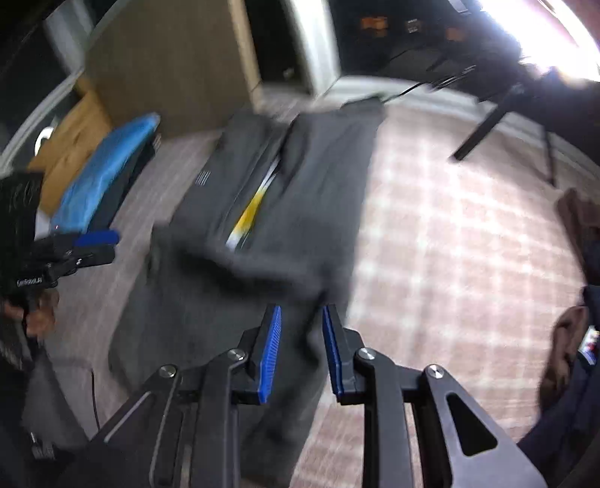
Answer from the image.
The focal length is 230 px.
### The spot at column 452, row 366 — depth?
Approx. 16 cm.

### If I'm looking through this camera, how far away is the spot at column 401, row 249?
Approx. 23 cm.

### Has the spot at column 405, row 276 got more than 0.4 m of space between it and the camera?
Nope.

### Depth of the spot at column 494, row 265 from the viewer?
Approx. 20 cm.

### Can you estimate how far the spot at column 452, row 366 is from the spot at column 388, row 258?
Approx. 13 cm.

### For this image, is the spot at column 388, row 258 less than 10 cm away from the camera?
Nope.

